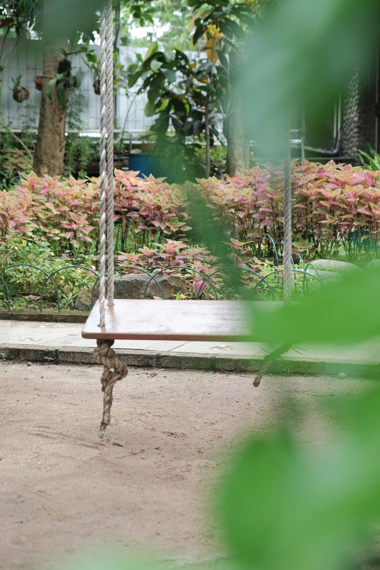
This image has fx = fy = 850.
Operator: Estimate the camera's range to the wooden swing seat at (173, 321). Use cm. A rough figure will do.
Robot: 250 cm.
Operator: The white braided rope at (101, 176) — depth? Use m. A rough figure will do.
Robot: 2.59 m.
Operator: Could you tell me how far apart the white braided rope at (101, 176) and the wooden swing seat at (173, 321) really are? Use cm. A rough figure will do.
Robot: 50 cm.
